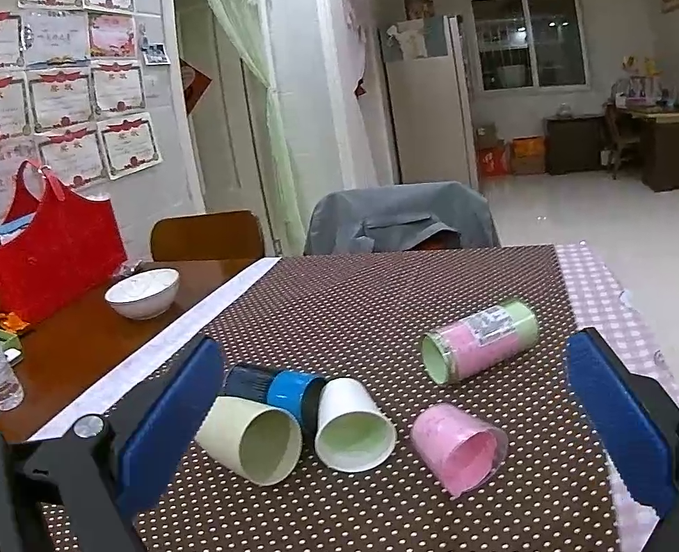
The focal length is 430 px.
From the viewpoint of this photo, pixel (429, 79) is 11.6 ft away.
Of pixel (612, 164) and pixel (33, 273), nearest the camera position is pixel (33, 273).
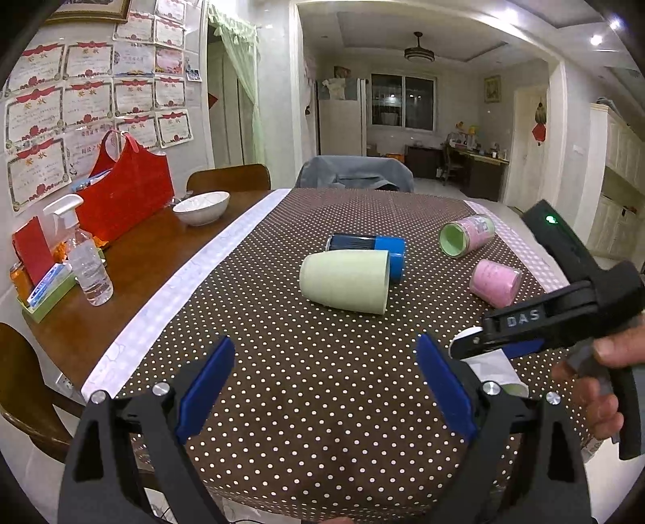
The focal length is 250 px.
From the viewpoint of this photo, pixel (471, 109) is 11.8 ft away.
Of pixel (519, 178) and pixel (323, 267), nearest the camera position is pixel (323, 267).
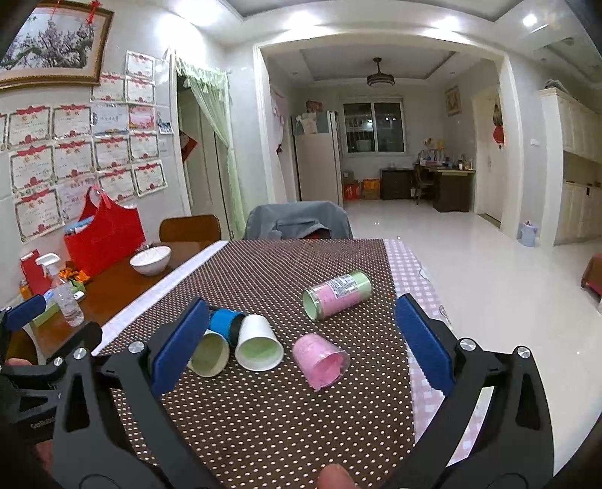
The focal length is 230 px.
From the viewpoint of this photo, pixel (437, 75) is 10.1 ft away.
Of pixel (154, 303) and pixel (269, 67), nearest the camera position is pixel (154, 303).
